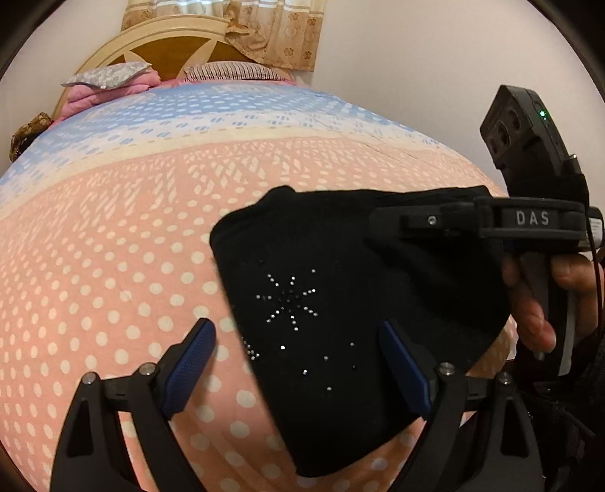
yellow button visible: No.
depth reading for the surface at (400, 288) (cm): 14.5
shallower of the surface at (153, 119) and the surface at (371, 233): surface at (371, 233)
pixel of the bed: (114, 227)
